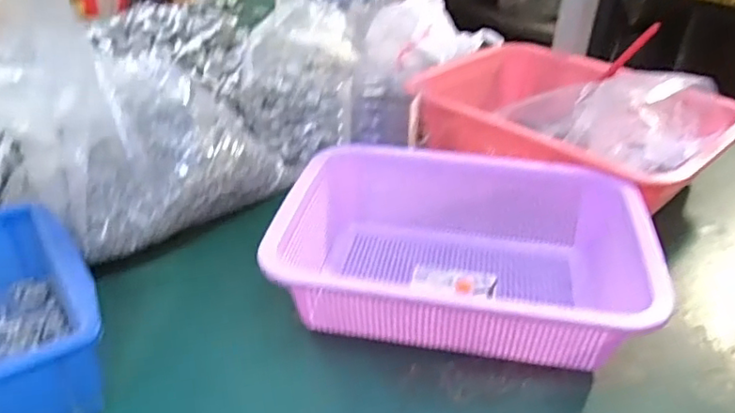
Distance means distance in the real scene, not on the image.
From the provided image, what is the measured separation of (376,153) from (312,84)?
0.14 metres

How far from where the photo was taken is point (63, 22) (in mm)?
480

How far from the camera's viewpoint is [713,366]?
1.378 feet

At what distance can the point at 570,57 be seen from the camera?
693mm

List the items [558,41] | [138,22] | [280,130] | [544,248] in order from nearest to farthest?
[544,248] → [280,130] → [558,41] → [138,22]

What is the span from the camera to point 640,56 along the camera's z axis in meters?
1.93

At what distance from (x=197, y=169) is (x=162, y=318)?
13.2cm

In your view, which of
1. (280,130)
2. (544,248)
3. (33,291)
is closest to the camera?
(33,291)

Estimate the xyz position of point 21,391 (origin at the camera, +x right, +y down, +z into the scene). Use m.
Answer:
(-0.193, 0.103, 0.331)

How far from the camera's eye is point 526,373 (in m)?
0.41

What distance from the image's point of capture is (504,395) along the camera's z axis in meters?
0.39

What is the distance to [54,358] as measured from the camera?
32.8 centimetres

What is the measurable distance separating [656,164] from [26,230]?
55.7 cm

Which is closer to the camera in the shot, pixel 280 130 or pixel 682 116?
pixel 682 116

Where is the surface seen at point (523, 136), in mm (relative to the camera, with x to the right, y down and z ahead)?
(142, -64, 542)

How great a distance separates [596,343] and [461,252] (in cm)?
15.6

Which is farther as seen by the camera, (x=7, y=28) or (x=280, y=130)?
(x=280, y=130)

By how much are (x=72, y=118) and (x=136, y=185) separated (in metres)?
0.07

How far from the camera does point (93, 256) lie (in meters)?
0.46

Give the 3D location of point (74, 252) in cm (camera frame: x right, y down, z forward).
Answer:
(-19.7, 3.1, 40.1)

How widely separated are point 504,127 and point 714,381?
0.878 feet

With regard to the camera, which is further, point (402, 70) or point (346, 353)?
point (402, 70)

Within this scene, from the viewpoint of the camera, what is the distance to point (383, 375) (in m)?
0.40
